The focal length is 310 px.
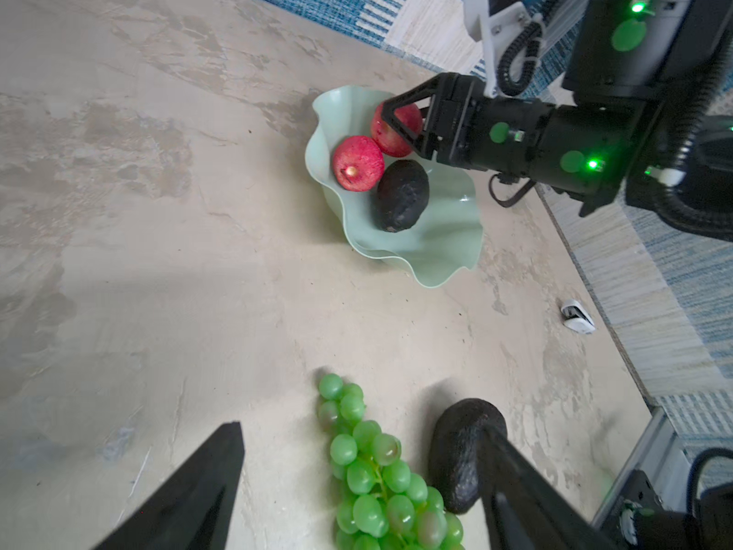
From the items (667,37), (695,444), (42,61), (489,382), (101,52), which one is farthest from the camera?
(695,444)

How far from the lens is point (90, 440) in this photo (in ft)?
0.566

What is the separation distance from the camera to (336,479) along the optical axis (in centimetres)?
23.6

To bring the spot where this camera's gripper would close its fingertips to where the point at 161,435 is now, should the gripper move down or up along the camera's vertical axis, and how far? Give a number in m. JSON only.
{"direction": "down", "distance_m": 0.045}

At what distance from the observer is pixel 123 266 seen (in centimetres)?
21.1

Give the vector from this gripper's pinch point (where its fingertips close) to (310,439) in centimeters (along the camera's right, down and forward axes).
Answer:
(-4.0, 6.9, 14.1)

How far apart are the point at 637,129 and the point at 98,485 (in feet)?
1.274

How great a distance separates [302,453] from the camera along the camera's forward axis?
0.756 ft

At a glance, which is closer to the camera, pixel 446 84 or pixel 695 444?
pixel 446 84

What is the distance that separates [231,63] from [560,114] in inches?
13.24

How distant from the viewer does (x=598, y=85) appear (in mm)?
204

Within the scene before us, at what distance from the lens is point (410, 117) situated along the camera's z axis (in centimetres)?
31.5

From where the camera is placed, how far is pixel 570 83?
0.713ft

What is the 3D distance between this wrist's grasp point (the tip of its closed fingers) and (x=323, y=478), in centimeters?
16.7

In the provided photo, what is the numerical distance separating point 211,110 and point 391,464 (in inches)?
13.17

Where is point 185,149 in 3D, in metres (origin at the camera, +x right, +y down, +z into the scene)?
(-0.162, -0.105, 0.268)

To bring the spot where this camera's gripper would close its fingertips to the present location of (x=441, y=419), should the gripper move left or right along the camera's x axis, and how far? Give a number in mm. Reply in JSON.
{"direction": "right", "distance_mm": 73}

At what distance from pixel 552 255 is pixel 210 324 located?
0.602 metres

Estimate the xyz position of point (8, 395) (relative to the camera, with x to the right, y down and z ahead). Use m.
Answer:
(-0.193, 0.061, 0.161)

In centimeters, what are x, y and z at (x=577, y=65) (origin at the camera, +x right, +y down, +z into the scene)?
(14.4, -13.4, 21.1)

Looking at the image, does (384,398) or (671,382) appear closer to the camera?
(384,398)

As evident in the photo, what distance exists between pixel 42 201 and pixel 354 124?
0.912 ft

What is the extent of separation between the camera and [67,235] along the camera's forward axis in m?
0.200

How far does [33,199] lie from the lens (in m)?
0.197

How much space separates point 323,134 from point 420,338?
217 millimetres

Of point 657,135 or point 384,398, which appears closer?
point 657,135

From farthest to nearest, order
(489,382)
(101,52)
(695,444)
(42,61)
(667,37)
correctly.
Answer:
(695,444)
(489,382)
(101,52)
(42,61)
(667,37)
